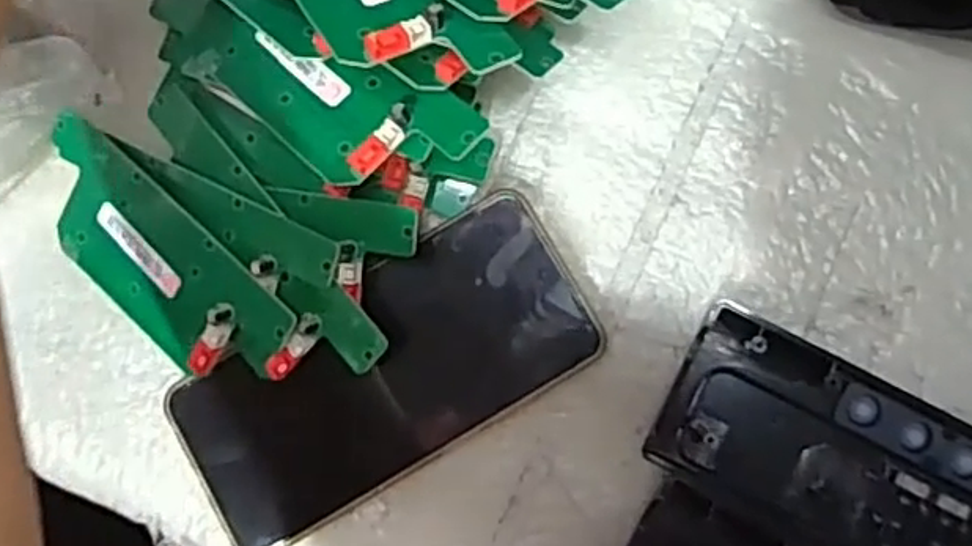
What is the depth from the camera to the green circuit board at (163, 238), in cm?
37.0
